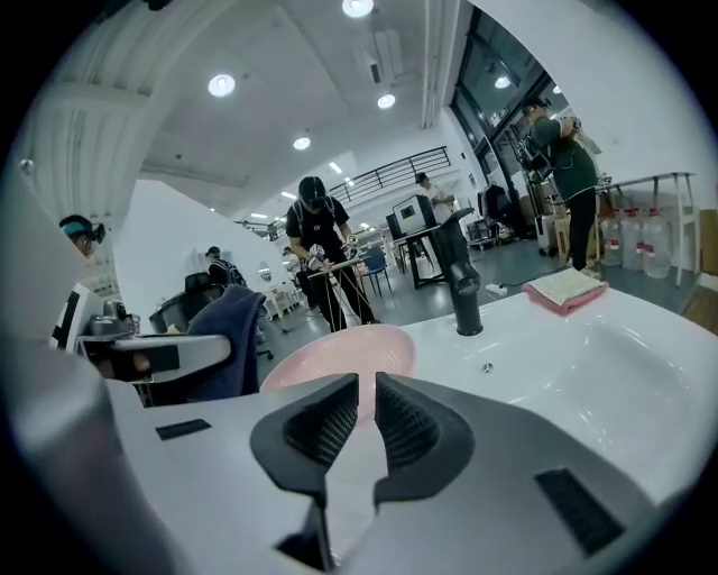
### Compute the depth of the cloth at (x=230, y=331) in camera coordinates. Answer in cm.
14

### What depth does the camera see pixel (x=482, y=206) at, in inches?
131

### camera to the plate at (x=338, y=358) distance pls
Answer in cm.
32

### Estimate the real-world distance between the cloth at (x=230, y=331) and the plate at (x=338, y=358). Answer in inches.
9

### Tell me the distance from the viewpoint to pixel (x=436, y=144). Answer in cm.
406

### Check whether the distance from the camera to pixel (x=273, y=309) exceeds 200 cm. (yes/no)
Yes.

